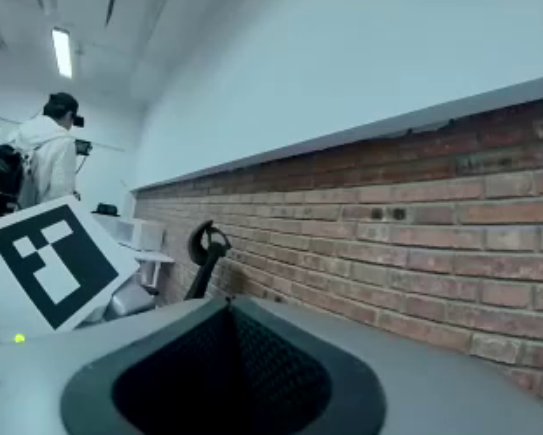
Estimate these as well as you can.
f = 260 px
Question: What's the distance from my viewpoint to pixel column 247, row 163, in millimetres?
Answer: 1358 mm

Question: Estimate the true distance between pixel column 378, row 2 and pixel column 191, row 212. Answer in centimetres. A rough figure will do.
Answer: 183 cm

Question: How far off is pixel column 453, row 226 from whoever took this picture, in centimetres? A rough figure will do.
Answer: 62 cm

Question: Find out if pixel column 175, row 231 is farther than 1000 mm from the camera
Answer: Yep

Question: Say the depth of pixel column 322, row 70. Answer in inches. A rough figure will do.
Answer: 35 in

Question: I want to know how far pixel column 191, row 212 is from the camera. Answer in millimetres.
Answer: 2054 mm

